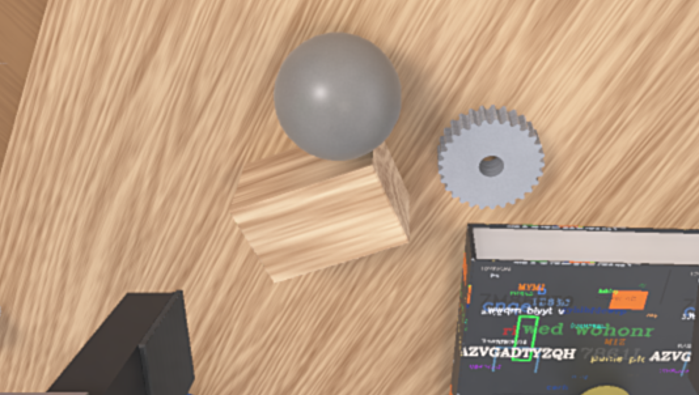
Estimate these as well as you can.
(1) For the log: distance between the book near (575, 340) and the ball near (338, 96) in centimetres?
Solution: Roughly 16.2 centimeters
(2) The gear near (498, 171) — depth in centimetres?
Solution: Roughly 29.0 centimeters
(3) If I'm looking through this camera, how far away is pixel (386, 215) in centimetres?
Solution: Roughly 27.6 centimeters
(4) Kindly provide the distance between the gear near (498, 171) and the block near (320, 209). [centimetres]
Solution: Roughly 7.2 centimeters
